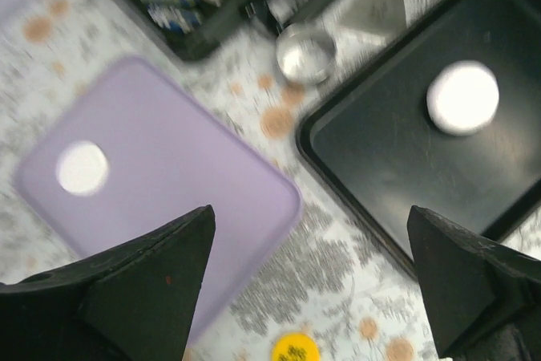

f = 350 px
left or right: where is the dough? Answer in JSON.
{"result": "right"}
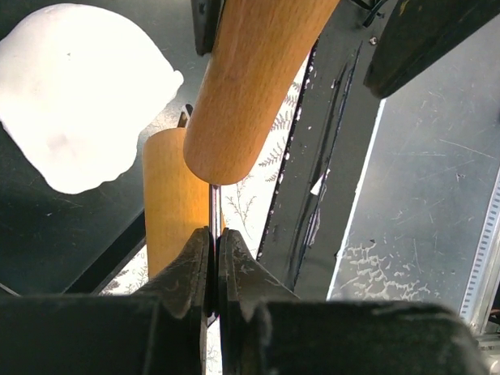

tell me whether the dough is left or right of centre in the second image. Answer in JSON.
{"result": "left"}
